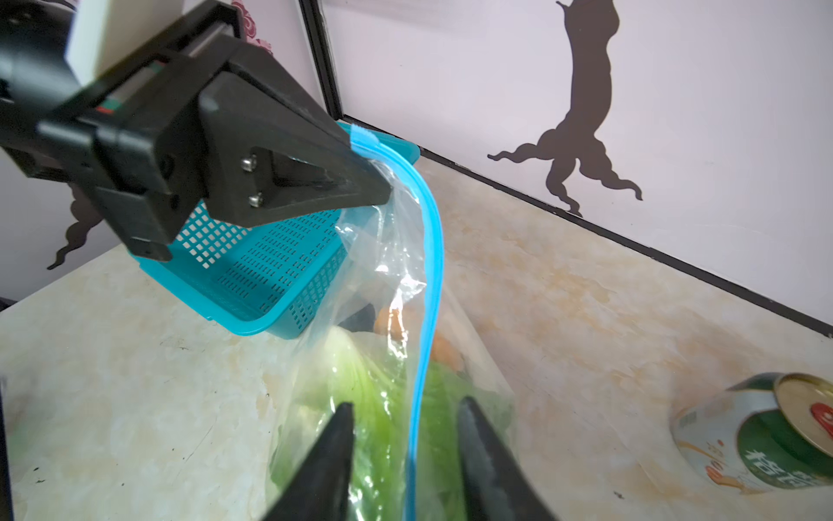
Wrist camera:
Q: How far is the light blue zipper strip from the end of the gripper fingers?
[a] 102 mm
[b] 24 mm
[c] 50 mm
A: [a]
